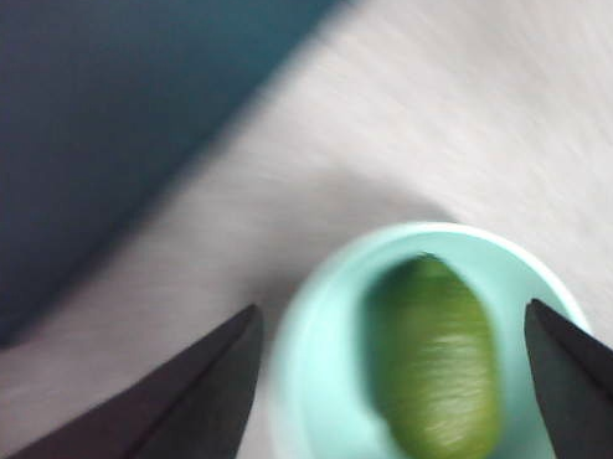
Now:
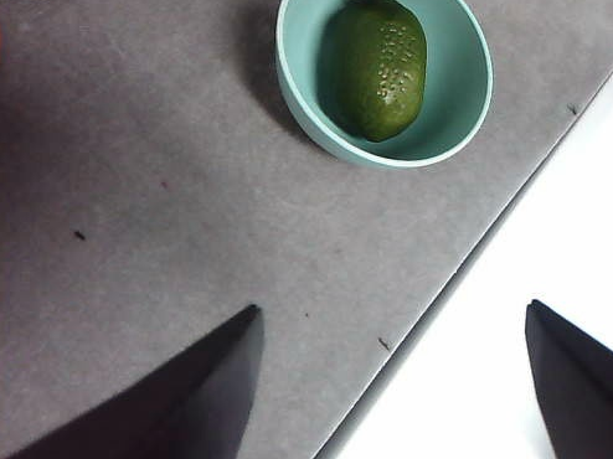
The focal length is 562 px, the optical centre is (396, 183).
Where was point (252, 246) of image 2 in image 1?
out of view
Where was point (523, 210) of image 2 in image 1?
out of view
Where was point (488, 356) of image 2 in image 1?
out of view
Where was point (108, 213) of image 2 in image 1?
out of view
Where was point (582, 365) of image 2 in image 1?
on the gripper
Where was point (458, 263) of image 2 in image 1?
out of view
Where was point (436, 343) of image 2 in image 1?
out of view
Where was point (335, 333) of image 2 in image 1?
out of view
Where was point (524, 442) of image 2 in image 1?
out of view
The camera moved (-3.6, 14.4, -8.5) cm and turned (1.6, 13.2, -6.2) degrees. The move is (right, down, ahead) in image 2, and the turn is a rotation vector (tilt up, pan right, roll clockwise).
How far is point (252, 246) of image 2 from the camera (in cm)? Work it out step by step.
Same point in image 1: out of view, so can't triangulate
Depth by eye ≈ 29.1 cm
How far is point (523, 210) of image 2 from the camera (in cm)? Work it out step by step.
Same point in image 1: out of view, so can't triangulate
Depth by eye ≈ 36.9 cm
